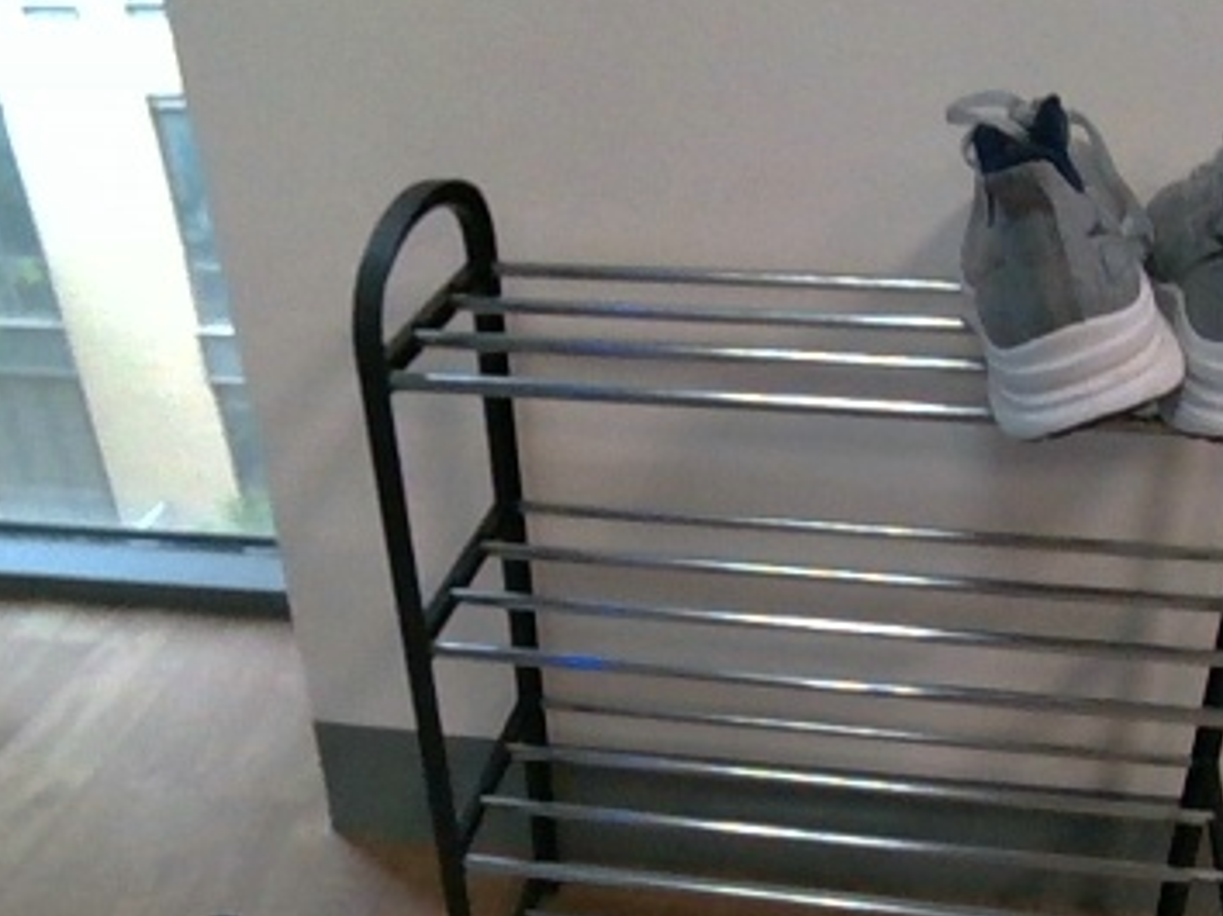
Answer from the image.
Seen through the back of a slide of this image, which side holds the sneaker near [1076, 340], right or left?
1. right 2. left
2.
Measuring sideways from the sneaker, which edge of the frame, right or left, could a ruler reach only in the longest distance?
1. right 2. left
2.
